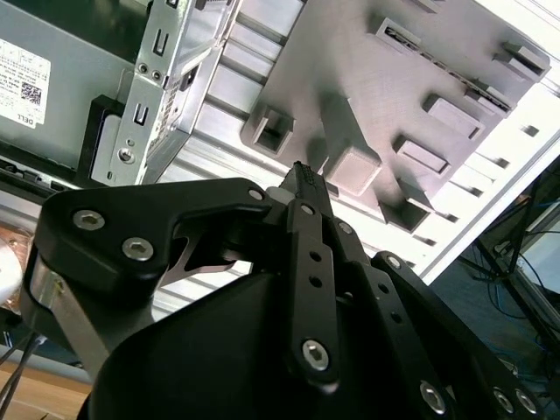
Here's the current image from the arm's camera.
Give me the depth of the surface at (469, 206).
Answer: About 0.395 meters.
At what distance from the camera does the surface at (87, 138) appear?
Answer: Its depth is about 0.186 meters.
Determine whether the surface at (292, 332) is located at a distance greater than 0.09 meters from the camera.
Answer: No
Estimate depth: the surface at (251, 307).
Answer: It's about 0.079 meters away.
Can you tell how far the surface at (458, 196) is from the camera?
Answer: 0.389 meters.
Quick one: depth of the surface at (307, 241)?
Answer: Maybe 0.102 meters.
